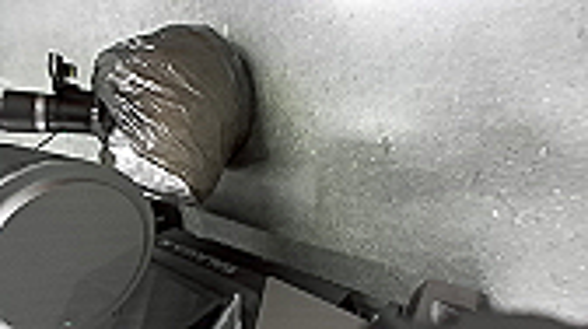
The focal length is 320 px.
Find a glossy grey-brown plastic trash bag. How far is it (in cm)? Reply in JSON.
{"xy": [187, 96], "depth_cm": 42.5}
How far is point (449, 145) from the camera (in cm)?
38.1
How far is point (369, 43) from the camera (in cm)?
42.4
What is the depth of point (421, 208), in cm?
40.7
